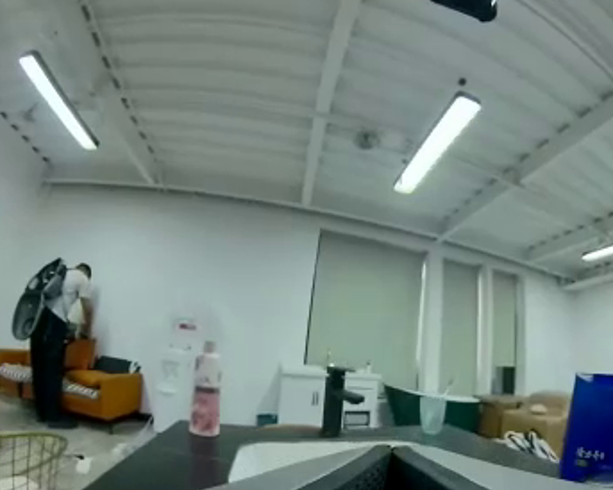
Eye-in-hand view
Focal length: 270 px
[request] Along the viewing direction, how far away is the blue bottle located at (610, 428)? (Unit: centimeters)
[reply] 6cm.
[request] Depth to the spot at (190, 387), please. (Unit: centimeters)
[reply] 244cm.
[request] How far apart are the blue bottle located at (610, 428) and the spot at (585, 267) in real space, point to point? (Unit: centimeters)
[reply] 538cm.
